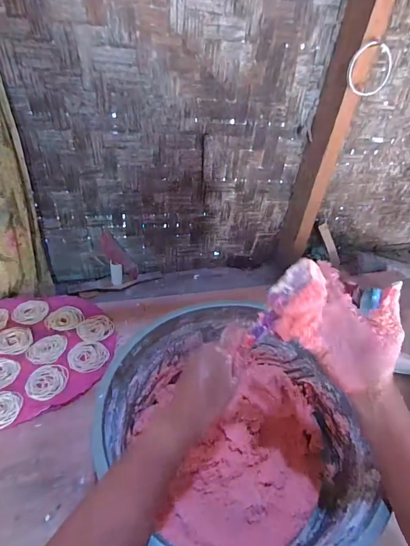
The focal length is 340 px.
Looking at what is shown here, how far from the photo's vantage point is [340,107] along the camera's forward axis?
766 millimetres

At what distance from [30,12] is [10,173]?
292 mm

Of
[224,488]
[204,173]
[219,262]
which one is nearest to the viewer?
[224,488]

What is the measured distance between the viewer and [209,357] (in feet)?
1.271

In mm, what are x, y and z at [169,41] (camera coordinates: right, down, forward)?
(-70, -458, 706)

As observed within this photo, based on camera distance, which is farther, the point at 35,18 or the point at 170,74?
the point at 170,74

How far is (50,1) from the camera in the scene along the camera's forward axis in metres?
0.631

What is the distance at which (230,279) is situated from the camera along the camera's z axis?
44.14 inches

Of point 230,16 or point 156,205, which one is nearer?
point 230,16

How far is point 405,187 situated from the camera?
1.057 metres

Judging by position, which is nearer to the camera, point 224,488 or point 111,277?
point 224,488

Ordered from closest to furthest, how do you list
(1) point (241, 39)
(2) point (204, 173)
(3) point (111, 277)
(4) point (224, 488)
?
(4) point (224, 488)
(1) point (241, 39)
(2) point (204, 173)
(3) point (111, 277)

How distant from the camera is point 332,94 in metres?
0.781

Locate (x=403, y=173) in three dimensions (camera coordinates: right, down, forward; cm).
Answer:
(59.6, -29.7, 102.0)

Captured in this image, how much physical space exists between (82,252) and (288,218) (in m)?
0.617

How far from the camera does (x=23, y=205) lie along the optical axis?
31.56 inches

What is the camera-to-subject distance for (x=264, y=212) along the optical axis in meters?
1.034

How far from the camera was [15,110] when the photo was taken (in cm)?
73.2

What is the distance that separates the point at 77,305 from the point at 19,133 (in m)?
0.395

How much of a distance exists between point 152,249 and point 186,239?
0.352 ft

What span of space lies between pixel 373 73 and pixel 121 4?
576 mm

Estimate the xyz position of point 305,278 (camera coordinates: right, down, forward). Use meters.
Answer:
(0.113, 0.006, 0.378)

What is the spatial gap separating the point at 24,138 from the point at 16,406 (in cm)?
56.3
